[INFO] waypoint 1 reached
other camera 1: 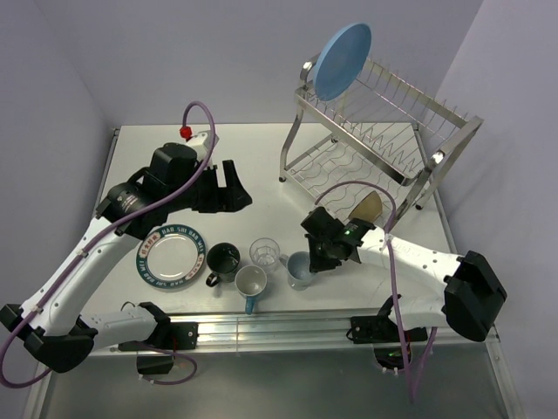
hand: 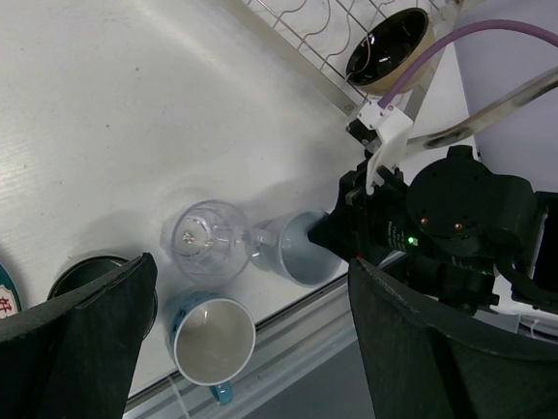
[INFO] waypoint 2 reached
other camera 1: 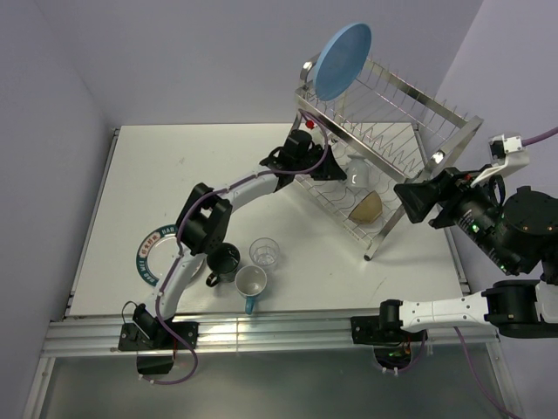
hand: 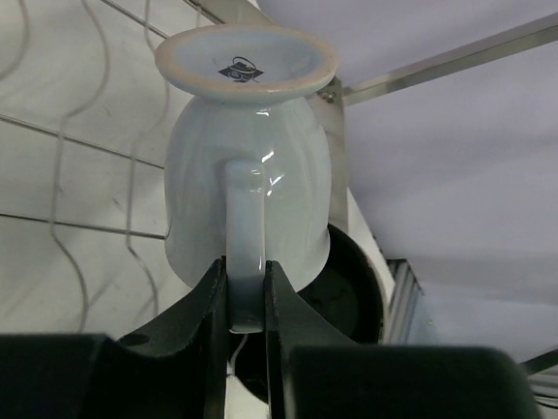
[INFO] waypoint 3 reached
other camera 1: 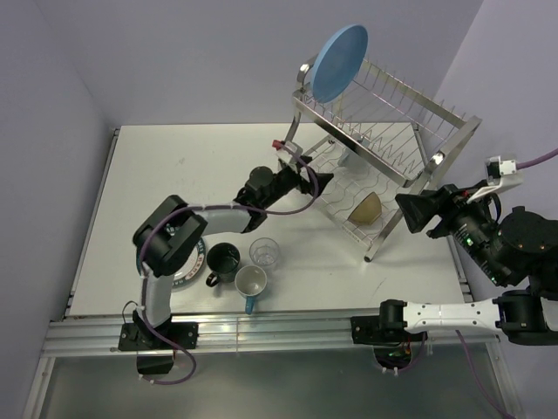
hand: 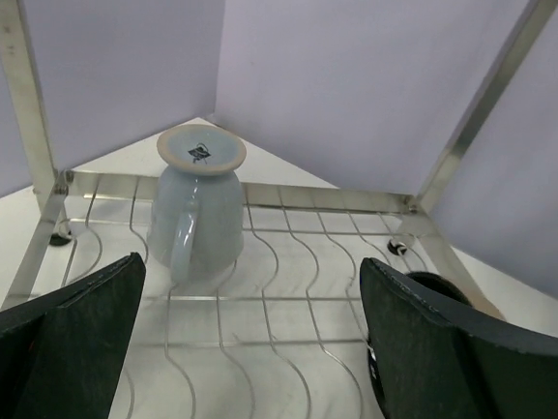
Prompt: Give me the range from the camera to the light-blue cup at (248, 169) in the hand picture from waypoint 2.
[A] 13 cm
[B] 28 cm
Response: A

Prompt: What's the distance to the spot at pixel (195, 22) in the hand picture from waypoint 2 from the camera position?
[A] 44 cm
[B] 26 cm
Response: B

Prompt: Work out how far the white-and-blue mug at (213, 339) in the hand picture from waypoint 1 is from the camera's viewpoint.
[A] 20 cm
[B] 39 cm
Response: B

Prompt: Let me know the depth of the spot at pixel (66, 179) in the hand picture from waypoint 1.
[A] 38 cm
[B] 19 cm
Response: A

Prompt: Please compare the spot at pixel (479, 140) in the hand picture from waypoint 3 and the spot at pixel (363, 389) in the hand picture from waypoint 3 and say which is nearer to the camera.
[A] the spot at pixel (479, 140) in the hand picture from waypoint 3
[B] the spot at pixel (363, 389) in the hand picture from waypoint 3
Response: B

